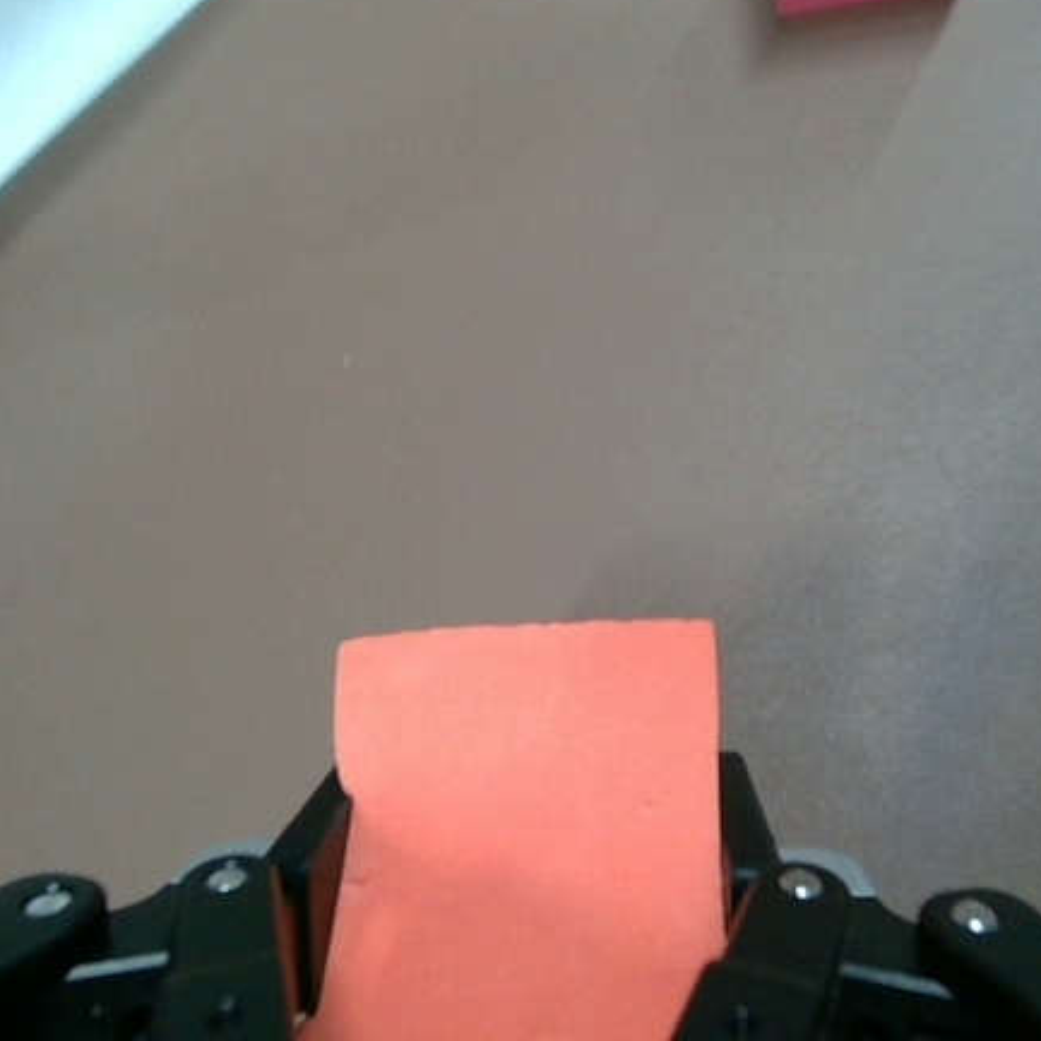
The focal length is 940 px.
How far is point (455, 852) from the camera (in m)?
0.13
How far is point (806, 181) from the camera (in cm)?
27.9
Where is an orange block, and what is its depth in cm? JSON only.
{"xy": [532, 895], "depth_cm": 12.3}
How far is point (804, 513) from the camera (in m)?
0.22
